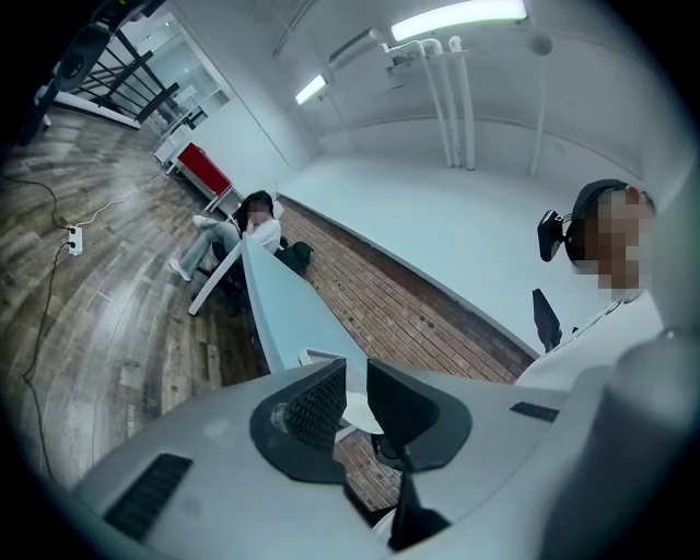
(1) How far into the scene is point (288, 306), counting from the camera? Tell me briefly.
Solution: 0.66 m or so.
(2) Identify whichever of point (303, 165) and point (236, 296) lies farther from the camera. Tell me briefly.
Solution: Point (303, 165) is further.
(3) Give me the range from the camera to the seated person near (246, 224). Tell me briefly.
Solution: Roughly 1.25 m from the viewpoint.
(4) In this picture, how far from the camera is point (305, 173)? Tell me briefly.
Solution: That's 3.40 m.
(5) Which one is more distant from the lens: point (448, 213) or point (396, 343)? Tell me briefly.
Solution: Point (448, 213) sits farther back.
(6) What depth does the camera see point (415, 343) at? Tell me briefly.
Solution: Depth: 0.98 m.
